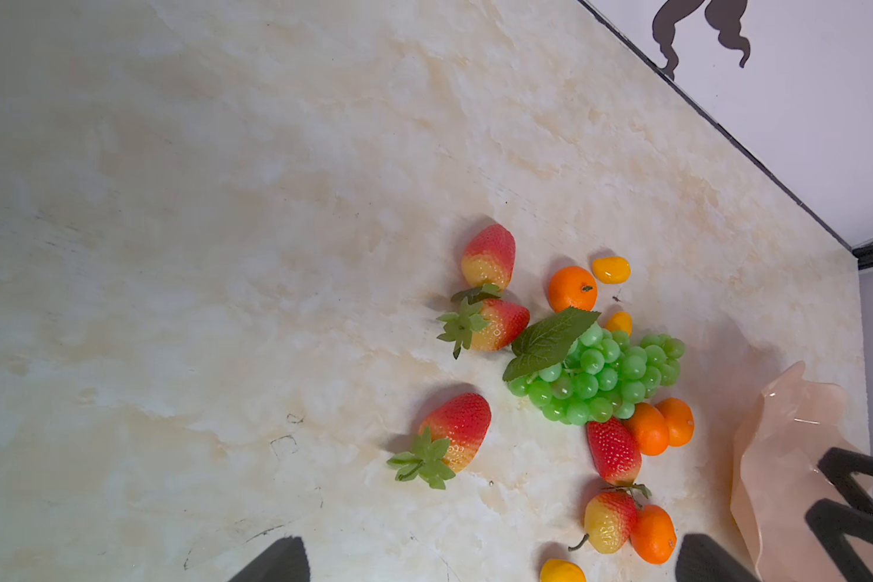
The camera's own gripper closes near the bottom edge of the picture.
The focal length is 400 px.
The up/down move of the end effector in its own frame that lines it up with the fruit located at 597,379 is 0.080 metres down.
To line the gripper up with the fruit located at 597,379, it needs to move 0.088 metres to the right.
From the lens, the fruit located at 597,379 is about 0.312 metres away.
